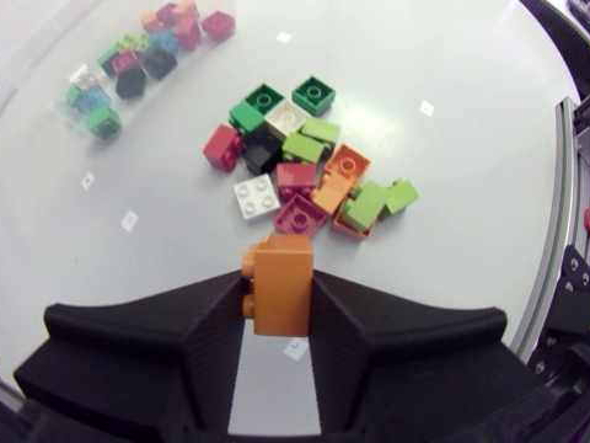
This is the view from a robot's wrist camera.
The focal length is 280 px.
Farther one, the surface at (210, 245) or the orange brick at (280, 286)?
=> The surface at (210, 245).
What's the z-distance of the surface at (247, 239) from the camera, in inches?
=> 9 inches.
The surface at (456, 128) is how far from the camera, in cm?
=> 27 centimeters.
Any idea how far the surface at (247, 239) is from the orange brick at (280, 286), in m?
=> 0.15 meters.
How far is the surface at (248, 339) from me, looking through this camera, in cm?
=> 22 centimeters.
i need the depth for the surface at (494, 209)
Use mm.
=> 250 millimeters.
